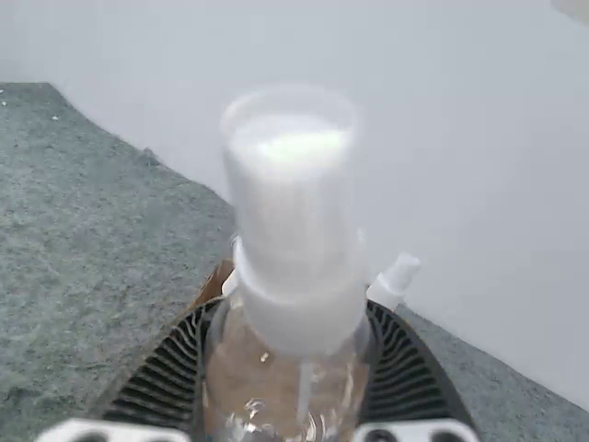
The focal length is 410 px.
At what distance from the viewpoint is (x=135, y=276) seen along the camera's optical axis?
1.177ft

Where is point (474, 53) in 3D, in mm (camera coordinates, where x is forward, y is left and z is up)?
(409, -168, 165)

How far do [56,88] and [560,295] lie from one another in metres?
0.701

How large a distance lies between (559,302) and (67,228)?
1.636 ft

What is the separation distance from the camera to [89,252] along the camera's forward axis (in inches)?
14.25

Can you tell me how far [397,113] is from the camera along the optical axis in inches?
17.78

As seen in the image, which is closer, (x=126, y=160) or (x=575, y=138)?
(x=575, y=138)

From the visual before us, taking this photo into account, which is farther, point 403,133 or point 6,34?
point 6,34

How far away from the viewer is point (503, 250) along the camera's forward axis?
17.79 inches

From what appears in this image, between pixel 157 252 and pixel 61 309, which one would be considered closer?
pixel 61 309

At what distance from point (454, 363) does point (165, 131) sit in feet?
1.491

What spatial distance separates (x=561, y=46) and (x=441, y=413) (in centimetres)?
41.6

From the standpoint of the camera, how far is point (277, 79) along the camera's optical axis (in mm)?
487

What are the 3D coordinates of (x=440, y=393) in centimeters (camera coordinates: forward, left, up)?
(8.5, -2.8, -3.5)

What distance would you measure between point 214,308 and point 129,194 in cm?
39.4

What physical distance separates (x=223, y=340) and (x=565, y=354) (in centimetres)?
48.8

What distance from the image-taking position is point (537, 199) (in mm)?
425

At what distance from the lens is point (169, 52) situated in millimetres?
523

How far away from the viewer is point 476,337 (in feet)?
1.611

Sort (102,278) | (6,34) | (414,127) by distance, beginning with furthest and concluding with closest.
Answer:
(6,34) > (414,127) > (102,278)

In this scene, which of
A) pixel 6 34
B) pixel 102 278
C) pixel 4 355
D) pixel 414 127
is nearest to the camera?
pixel 4 355

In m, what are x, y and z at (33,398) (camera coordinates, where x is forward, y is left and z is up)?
(0.246, 0.161, -0.105)

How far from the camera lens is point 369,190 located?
1.600 ft
